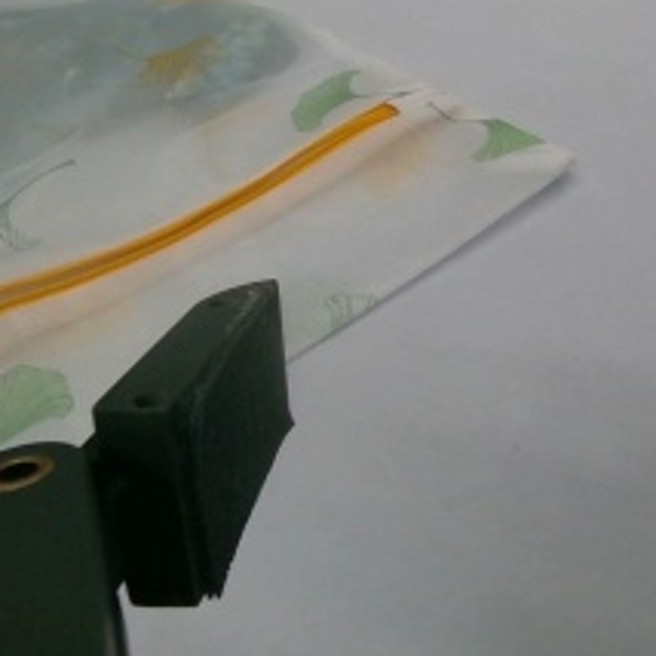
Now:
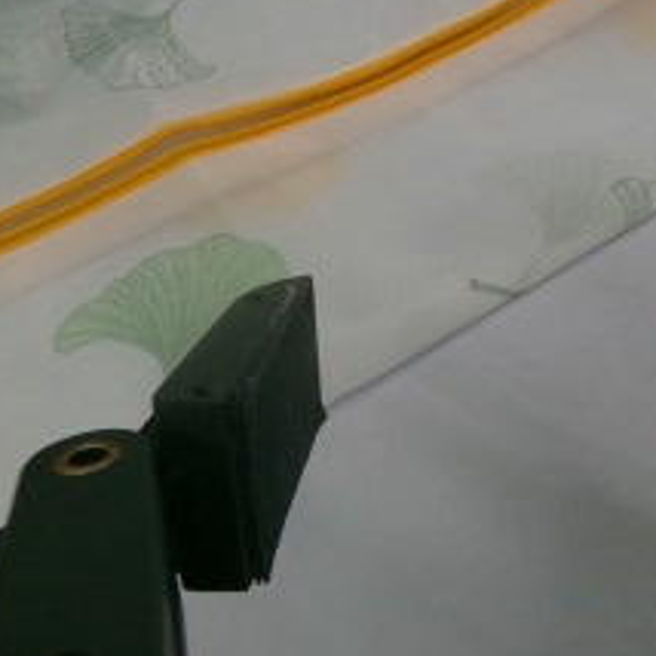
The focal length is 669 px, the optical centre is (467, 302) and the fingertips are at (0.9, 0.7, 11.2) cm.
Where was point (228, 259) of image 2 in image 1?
[24, 384]
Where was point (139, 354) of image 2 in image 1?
out of view
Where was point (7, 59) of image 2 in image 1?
out of view
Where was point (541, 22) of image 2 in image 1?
[297, 186]
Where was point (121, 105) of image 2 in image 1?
out of view
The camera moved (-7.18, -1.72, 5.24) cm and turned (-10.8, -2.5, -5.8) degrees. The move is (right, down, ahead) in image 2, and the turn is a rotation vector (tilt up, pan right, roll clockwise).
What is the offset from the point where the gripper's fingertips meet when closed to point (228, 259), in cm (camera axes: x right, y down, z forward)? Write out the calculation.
In image 1: (24, 384)
Lens distortion: small
Corrected for the turn = (24, 384) rotated by (10.8, 2.5, 5.8) degrees = (65, 215)
Shift in x = 65 - 228 = -163 px
Pixels from centre = 65 - 467 = -402 px
Depth = (focal length · move right - pixels from centre · move ahead) / shift = (669 · (-7.18) - (-402) · 5.24) / (-163) = (-4803.42 - (-2106.48)) / (-163) = -2696.94 / (-163) = 16.5 cm
Right of the camera = (x - centre x) · depth / focal length = (228 - 467) · 16.5 / 669 = -5.9 cm
Down from the camera = (y - centre y) · depth / focal length = (259 - 302) · 16.5 / 669 = -1.1 cm
Offset = (right, down, depth) - fingertips = (-5.9, -1.1, 16.5) - (0.9, 0.7, 11.2) = (-6.8, -1.8, 5.3) cm
Between the fingers? no
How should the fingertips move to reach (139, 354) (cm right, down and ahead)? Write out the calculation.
In image 1: out of view, so can't triangulate
Estimated depth ≈ 15.0 cm
Right of the camera = (x - centre x) · depth / focal length = (139 - 467) · 15.0 / 669 = -7.4 cm
Down from the camera = (y - centre y) · depth / focal length = (354 - 302) · 15.0 / 669 = 1.2 cm
Offset = (right, down, depth) - fingertips = (-7.4, 1.2, 15.0) - (0.9, 0.7, 11.2) = (-8.3, 0.5, 3.8) cm
Between the fingers? no
